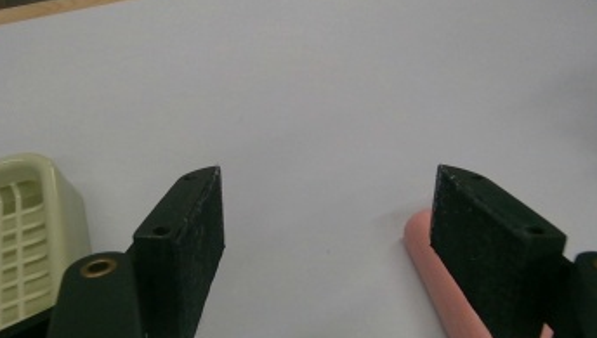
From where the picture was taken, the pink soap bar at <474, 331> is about 6.3 inches away.
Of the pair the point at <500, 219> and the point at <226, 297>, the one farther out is the point at <226, 297>.
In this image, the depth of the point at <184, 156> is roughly 9.4 inches.
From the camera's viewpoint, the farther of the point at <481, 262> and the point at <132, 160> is the point at <132, 160>.
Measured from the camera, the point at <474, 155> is 10.0 inches away.
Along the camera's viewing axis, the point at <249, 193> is 8.8 inches out.
